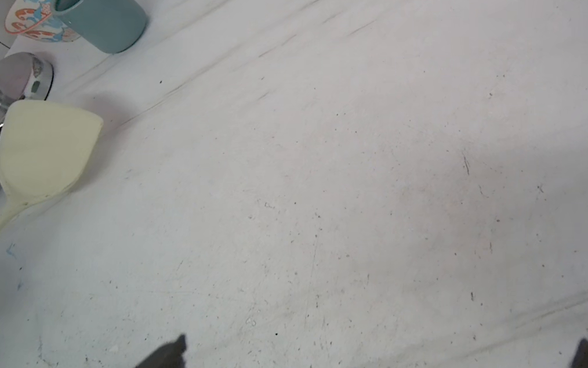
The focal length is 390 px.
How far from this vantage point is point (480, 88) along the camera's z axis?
0.928ft

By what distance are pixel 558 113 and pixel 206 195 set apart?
30.3 cm

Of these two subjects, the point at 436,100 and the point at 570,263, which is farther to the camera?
the point at 436,100

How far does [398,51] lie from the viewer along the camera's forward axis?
0.34 meters

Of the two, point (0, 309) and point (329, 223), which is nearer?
point (329, 223)

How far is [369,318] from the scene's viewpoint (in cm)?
26.7

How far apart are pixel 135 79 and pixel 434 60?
0.36 metres

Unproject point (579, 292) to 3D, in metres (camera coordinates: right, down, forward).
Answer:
(0.168, 0.061, 0.206)

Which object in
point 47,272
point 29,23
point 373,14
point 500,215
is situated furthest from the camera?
point 29,23

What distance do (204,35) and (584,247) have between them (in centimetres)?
44.0

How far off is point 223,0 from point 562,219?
0.44m

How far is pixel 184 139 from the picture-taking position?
1.402 ft

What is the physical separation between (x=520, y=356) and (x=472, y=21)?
24.7 centimetres

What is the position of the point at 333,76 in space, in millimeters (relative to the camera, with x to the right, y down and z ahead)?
(38, -95, 363)

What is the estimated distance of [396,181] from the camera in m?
0.29

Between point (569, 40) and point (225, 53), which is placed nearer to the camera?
point (569, 40)

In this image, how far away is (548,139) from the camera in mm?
243

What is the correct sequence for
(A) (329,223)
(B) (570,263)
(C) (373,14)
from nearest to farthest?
1. (B) (570,263)
2. (A) (329,223)
3. (C) (373,14)

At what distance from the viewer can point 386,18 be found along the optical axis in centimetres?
35.7

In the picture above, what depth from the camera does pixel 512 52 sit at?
0.28 metres

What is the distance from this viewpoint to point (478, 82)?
11.25 inches

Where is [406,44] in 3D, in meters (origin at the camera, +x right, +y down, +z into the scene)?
(0.103, -0.119, 0.334)

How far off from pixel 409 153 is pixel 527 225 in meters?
0.10
